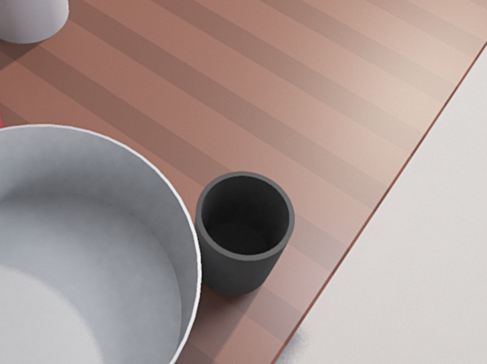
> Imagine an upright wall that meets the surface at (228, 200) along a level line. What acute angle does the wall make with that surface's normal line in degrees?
88
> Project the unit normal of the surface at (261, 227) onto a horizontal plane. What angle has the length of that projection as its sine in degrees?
87
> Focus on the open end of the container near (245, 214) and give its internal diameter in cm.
4.7
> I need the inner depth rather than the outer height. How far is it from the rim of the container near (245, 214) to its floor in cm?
5.5
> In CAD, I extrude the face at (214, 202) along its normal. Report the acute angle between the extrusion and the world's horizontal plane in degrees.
2
